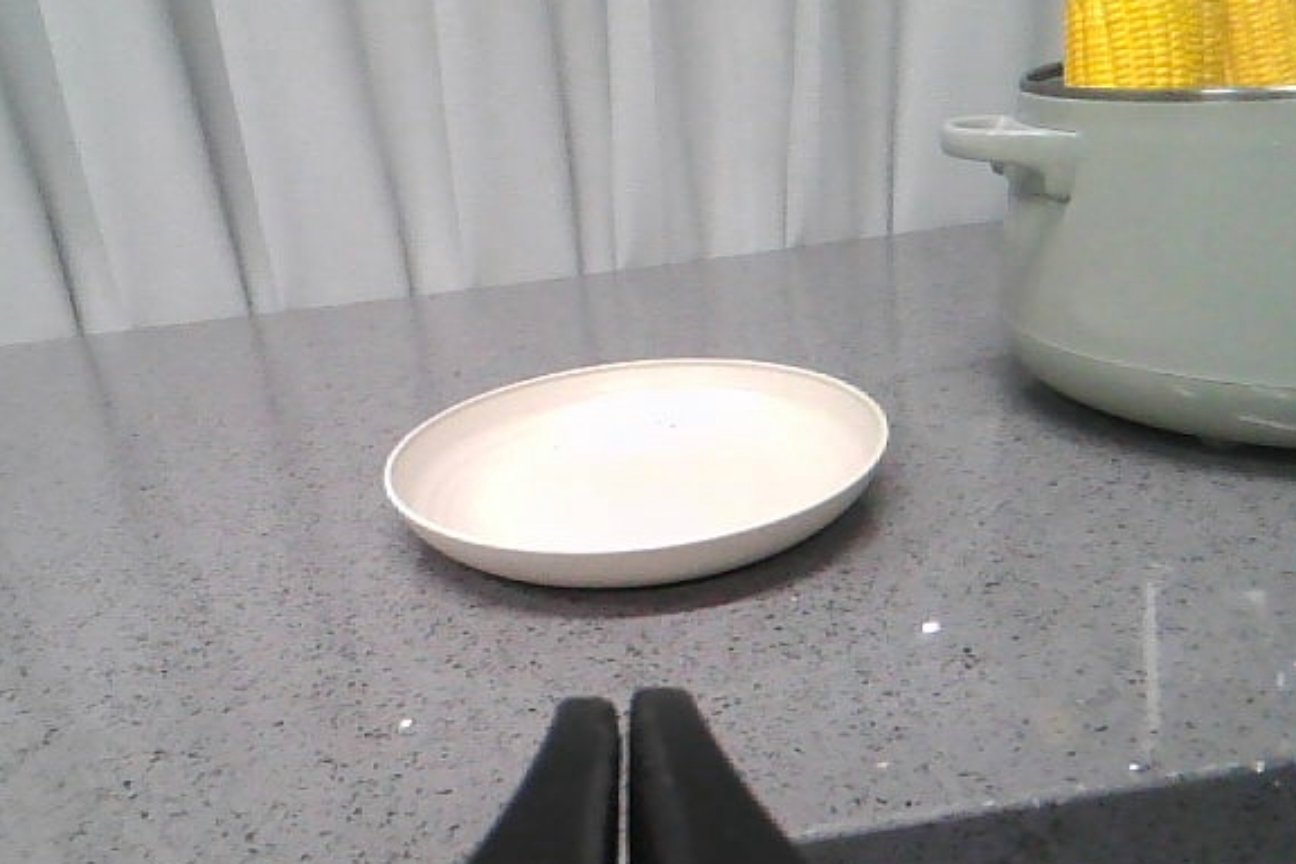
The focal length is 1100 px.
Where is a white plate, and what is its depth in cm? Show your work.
Position in the image: (660, 469)
Edges: (389, 498), (884, 449)
Apparent size = √((884 - 389)² + (498 - 449)²) = 497 px
Physical size ≈ 18.3 cm
Distance = focal length × physical size / apparent size = 1100 × 18.3 / 497 = 40.5 cm
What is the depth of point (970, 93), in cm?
81.9
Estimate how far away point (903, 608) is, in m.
0.34
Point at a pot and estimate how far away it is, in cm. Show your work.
Position in the image: (1186, 226)
Edges: (1144, 420), (1166, 90)
Apparent size = √((1166 - 1144)² + (420 - 90)²) = 331 px
Physical size ≈ 12.0 cm
Distance = focal length × physical size / apparent size = 1100 × 12.0 / 331 = 39.9 cm
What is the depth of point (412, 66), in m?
0.79
